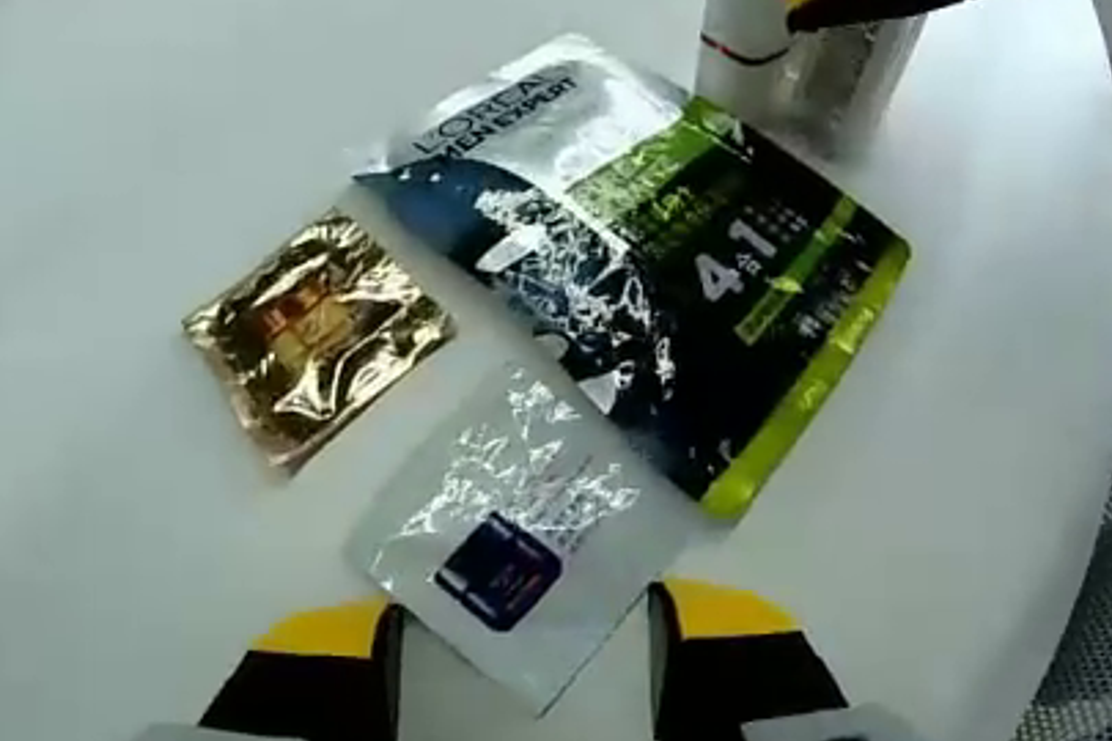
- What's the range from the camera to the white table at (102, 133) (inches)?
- It's 8.9 in away.
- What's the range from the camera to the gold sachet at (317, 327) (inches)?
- It's 6.4 in away.
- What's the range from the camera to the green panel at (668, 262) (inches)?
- It's 6.4 in away.
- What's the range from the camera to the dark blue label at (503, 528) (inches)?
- It's 5.2 in away.
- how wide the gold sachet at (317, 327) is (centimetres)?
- I'd say 6.4 cm.
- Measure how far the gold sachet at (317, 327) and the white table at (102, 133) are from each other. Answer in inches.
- My estimate is 7.2 in.
